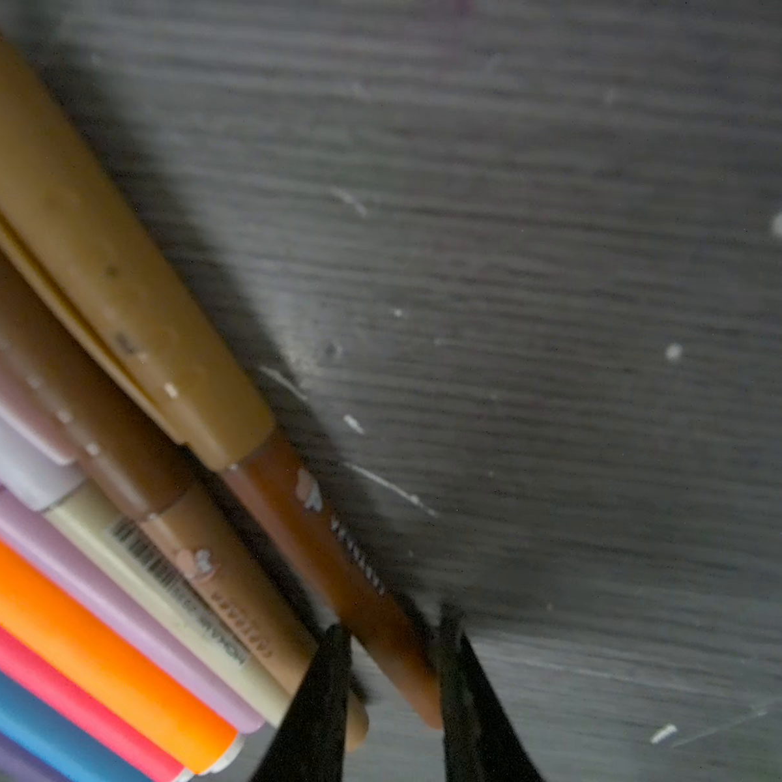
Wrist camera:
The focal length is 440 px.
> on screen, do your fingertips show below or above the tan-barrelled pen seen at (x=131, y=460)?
below
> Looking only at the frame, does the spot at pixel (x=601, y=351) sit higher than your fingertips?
yes
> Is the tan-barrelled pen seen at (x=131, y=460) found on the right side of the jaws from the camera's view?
no
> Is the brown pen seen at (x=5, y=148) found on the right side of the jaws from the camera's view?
no
